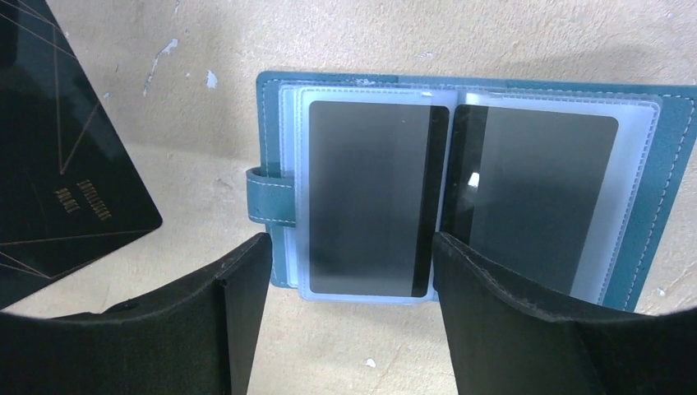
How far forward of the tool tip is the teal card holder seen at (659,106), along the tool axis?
Around 0.4 inches.
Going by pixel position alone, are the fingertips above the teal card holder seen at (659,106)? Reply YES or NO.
NO.
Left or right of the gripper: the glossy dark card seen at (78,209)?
Left.
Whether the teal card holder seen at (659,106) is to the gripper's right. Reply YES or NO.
YES.
